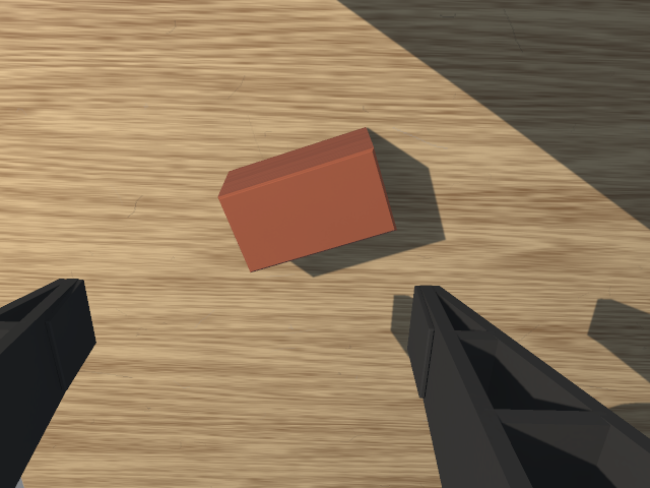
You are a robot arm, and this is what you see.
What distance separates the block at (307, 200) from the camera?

0.189 m

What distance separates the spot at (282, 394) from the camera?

0.269 m

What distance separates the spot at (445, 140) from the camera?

0.212 m

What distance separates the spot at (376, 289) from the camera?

0.242 m

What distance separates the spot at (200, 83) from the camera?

0.199 m

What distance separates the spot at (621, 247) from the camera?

0.235 m

